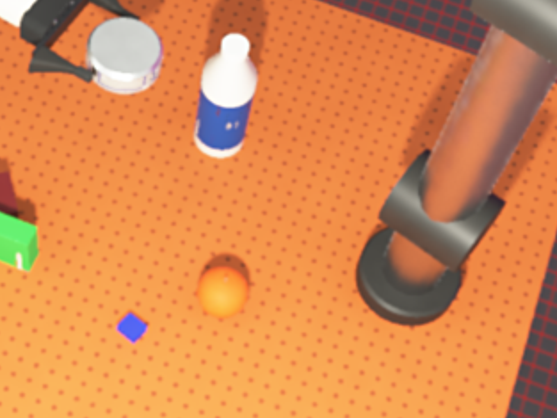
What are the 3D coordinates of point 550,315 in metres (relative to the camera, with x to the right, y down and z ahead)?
(0.482, 0.190, 2.282)

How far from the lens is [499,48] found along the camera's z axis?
43.46 inches

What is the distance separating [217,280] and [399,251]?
205 millimetres

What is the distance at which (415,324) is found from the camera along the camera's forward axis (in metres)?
1.485

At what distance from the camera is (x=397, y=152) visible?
5.287ft

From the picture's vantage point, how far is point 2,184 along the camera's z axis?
146.6 centimetres

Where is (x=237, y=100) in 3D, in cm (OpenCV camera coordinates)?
(-4.7, -12.5, 146.8)

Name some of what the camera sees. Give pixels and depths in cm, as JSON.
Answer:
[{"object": "bottle", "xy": [225, 98], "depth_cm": 146.2}, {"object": "can", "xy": [123, 56], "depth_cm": 138.9}]

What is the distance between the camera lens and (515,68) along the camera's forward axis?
1.104 meters

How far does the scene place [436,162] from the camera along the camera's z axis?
1.273 metres

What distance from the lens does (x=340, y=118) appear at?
5.331ft

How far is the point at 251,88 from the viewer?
1468 millimetres
